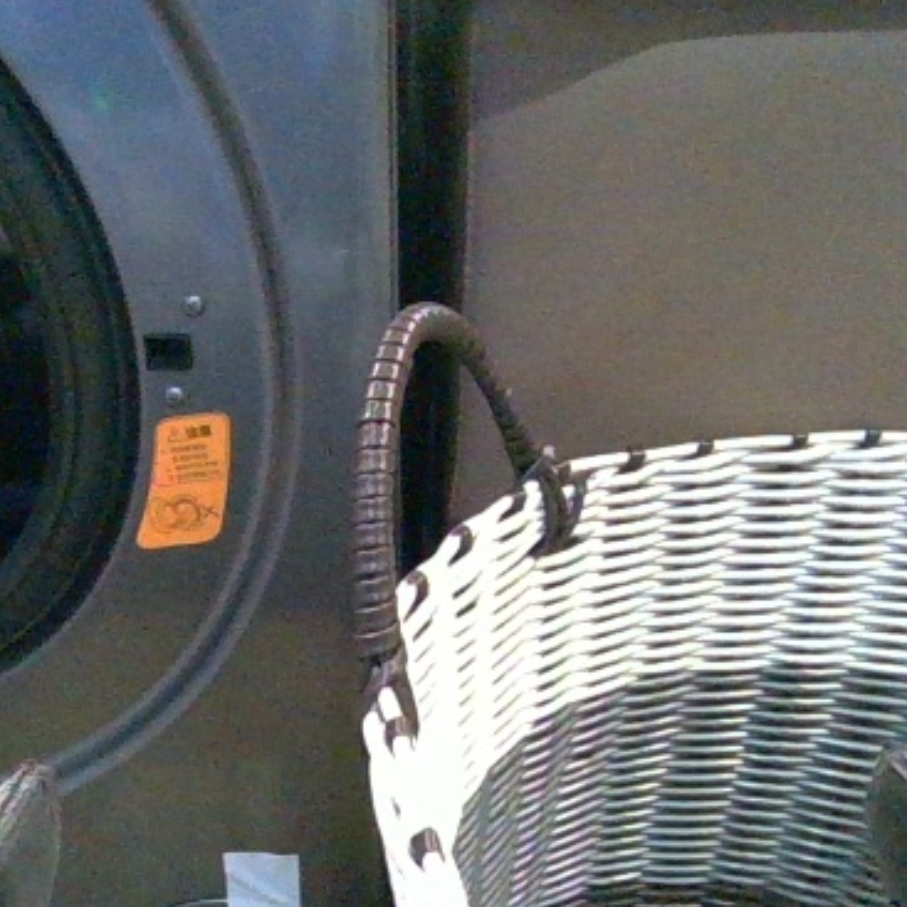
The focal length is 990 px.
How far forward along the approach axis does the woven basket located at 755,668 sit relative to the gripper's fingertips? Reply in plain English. Roughly 30.0 centimeters.
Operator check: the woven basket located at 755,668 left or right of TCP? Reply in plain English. Should be right.
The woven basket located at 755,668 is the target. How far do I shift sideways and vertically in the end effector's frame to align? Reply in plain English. It's 17.8 centimeters right and 20.9 centimeters down.
